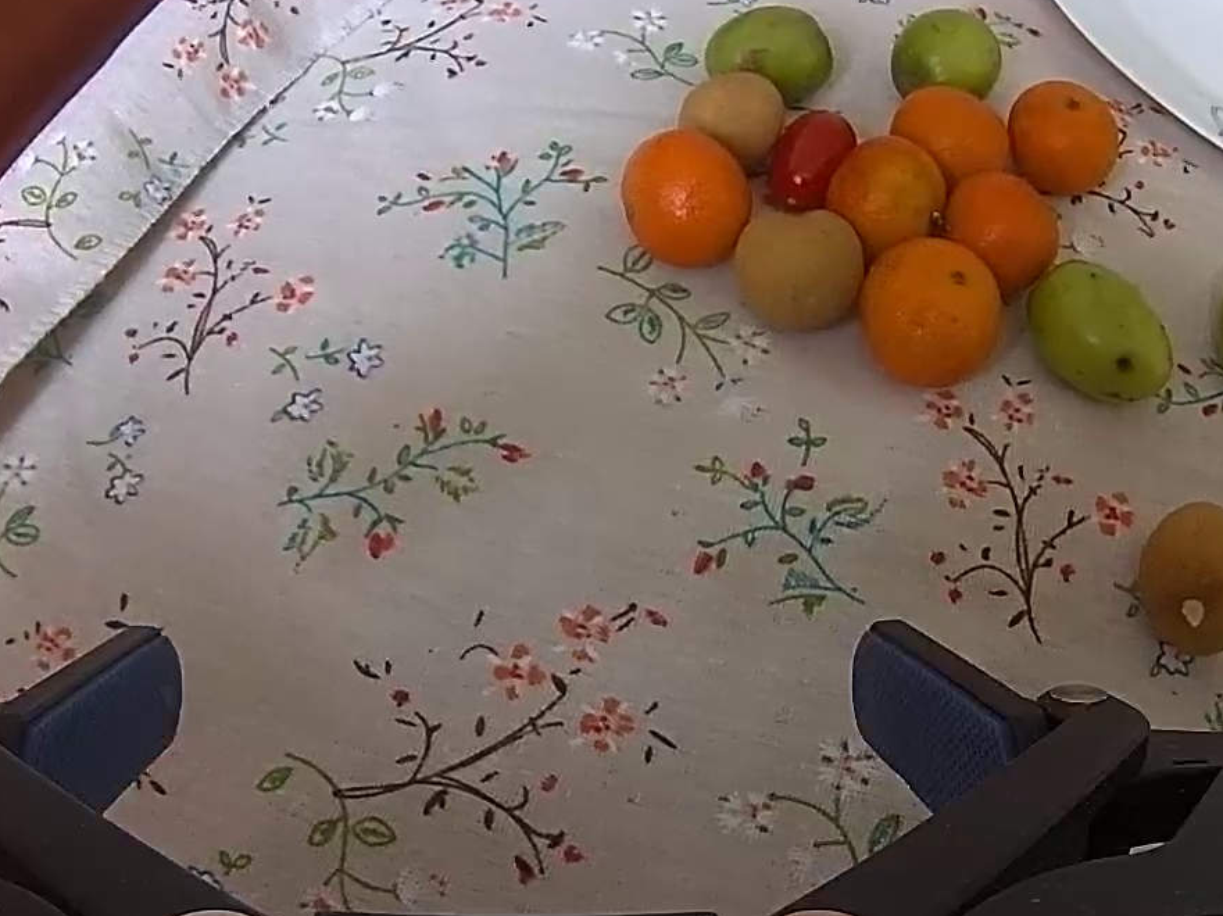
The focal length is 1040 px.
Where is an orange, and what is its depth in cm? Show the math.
Position in the image: (683, 192)
Edges: (686, 129), (686, 265)
Size in the image = 265 - 129 = 136 px
Real size ~ 3.2 cm
Depth = focal length * real size / size in the image = 1040 * 3.2 / 136 = 24.5 cm
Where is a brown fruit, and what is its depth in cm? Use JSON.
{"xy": [1200, 555], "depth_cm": 17.2}
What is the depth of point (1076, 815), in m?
0.07
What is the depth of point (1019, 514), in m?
0.21
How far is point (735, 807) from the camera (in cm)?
18.2
